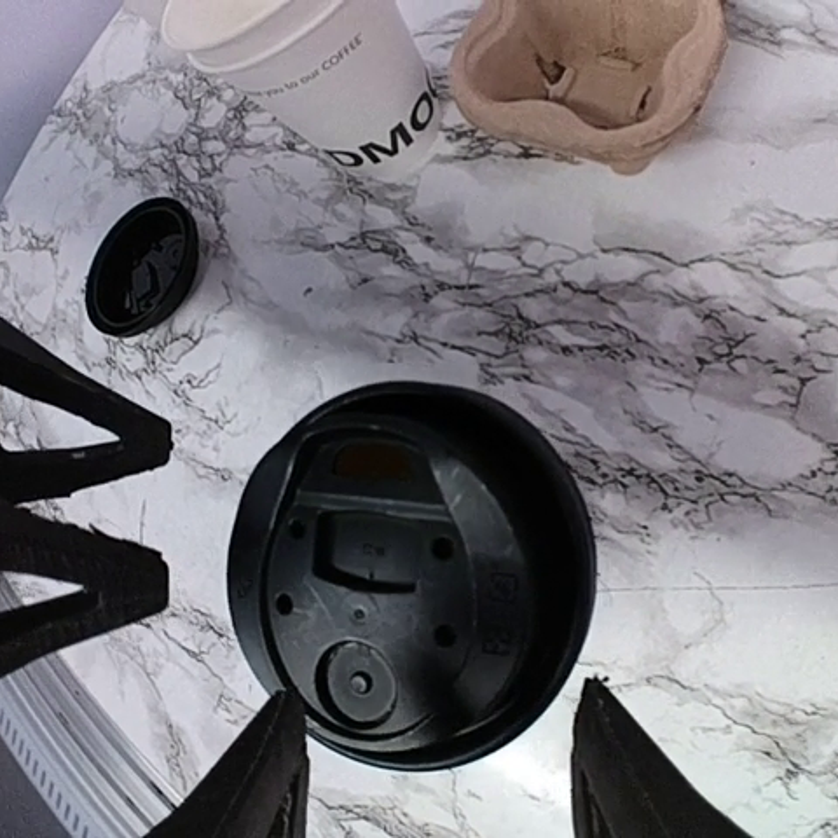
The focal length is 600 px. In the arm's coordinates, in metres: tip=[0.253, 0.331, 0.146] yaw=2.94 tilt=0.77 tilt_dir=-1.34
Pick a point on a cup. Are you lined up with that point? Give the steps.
Cup: at (336, 68)
Where the gripper would land if lowered straight down: (464, 702)
Gap right in the picture ≈ -0.058 m
Gap up in the picture ≈ 0.207 m
Picture right, in the arm's axes = (cos(yaw), sin(yaw)) = (cos(2.94), sin(2.94)) = (-0.980, 0.200)
Picture up, in the arm's axes = (-sin(yaw), cos(yaw)) = (-0.200, -0.980)
Move = gap right * picture right + gap up * picture up = -0.058 * (-0.980, 0.200) + 0.207 * (-0.200, -0.980) = (0.015, -0.214) m
Goal = tip + move = (0.253, 0.331) + (0.015, -0.214) = (0.268, 0.117) m
Length of the move = sqrt(0.015^2 + (-0.214)^2) = 0.215 m
Lined up (within 0.02 m)? 0.215 >= 0.02, so no
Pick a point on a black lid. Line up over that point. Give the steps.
Black lid: at (145, 261)
Where the gripper would land if lowered straight down: (464, 702)
Gap right in the picture ≈ -0.243 m
Gap up in the picture ≈ 0.204 m
Picture right, in the arm's axes = (cos(yaw), sin(yaw)) = (cos(2.94), sin(2.94)) = (-0.980, 0.200)
Picture up, in the arm's axes = (-sin(yaw), cos(yaw)) = (-0.200, -0.980)
Move = gap right * picture right + gap up * picture up = -0.243 * (-0.980, 0.200) + 0.204 * (-0.200, -0.980) = (0.197, -0.249) m
Goal = tip + move = (0.253, 0.331) + (0.197, -0.249) = (0.450, 0.082) m
Length of the move = sqrt(0.197^2 + (-0.249)^2) = 0.318 m
Lined up to begin with (within 0.02 m)? 0.318 >= 0.02, so no
